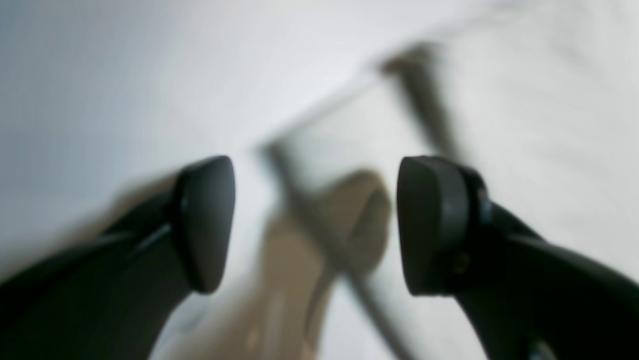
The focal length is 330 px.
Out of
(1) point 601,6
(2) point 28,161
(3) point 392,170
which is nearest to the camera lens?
(2) point 28,161

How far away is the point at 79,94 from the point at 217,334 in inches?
3.64

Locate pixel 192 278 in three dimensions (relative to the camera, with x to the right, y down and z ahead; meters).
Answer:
(-0.033, 0.025, 0.083)

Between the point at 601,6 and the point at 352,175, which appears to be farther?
the point at 601,6

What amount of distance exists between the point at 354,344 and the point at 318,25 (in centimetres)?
13.1

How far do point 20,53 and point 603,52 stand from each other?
287mm

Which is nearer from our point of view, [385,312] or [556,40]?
[385,312]

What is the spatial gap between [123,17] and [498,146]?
0.558 feet

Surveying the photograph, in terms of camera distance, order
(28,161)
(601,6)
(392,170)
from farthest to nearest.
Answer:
(601,6)
(392,170)
(28,161)

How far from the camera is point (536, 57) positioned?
18.1cm

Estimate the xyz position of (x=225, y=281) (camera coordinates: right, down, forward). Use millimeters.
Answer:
(-34, 37, 116)

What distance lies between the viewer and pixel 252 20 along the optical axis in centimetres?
12.9

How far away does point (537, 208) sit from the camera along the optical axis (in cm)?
17.2

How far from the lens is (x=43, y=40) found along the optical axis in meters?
0.11

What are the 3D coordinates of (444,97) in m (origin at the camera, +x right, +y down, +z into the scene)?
(0.059, -0.039, 0.157)

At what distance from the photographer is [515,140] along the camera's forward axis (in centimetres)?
17.0

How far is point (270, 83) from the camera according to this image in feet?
0.42

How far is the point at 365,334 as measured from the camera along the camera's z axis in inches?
5.17

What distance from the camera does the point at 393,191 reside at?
14.2cm

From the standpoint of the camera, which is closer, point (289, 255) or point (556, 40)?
point (289, 255)

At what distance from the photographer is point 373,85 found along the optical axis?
14.5 centimetres

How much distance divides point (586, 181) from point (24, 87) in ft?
0.86

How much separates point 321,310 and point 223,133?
7.7 centimetres
